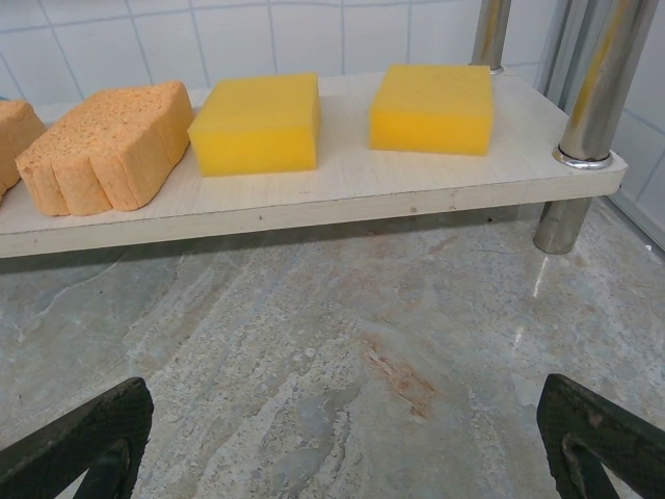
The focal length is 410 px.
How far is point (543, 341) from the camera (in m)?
0.219
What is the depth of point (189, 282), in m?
0.270
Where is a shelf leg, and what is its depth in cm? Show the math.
Position in the image: (562, 218)
Opposite edges: (541, 216), (580, 229)
Size in the image = sqrt((580 - 541)**2 + (229 - 216)**2) = 41 px
Real size ~ 2.5 cm
Distance from the camera = focal length * real size / size in the image = 410 * 2.5 / 41 = 25.0 cm
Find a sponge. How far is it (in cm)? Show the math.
Position in the image: (428, 108)
Opposite edges: (371, 110), (493, 110)
Size in the image = 493 - 371 = 122 px
Real size ~ 7.0 cm
Distance from the camera = focal length * real size / size in the image = 410 * 7.0 / 122 = 23.5 cm
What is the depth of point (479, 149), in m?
0.239
